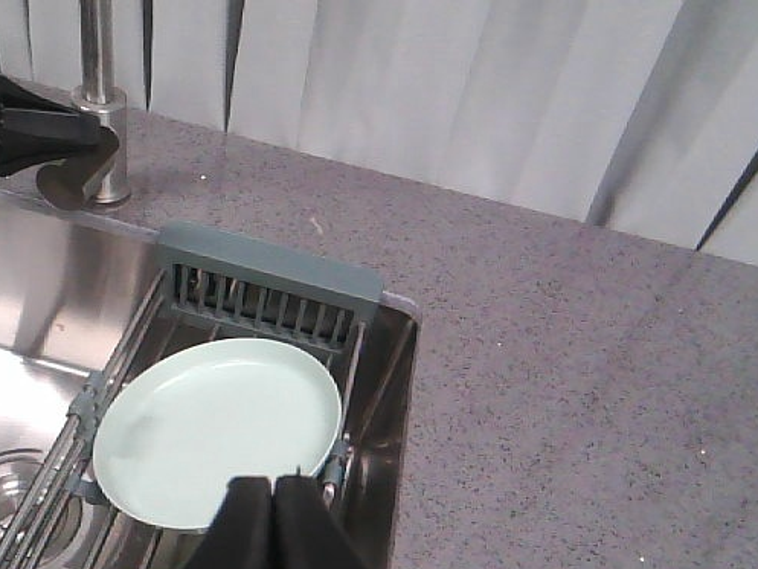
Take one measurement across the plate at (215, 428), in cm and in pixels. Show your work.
True span ≈ 18.0 cm
Edge pixels: (101, 485), (328, 372)
Span in pixels = √((328 - 101)² + (485 - 372)²) = 254 px
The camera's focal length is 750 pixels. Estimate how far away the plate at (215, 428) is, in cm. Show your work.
Distance = focal length · true span / span in pixels = 750 · 18.0 / 254 = 53.1 cm
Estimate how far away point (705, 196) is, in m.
0.677
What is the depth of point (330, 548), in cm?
9.3
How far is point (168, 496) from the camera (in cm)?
52.1
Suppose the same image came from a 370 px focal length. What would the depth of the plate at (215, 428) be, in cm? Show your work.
Distance = focal length · true span / span in pixels = 370 · 18.0 / 254 = 26.2 cm
